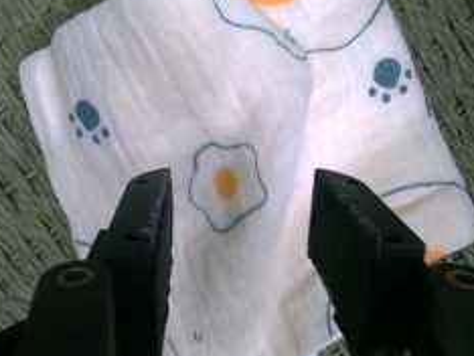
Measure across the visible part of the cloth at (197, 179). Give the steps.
Actual size ~ 14.0 cm
Edge pixels: (71, 226), (424, 96)
Apparent size = sqrt((424 - 71)**2 + (226 - 96)**2) = 376 px
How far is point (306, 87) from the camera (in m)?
0.152
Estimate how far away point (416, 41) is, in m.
0.167
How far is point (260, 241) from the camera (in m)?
0.149
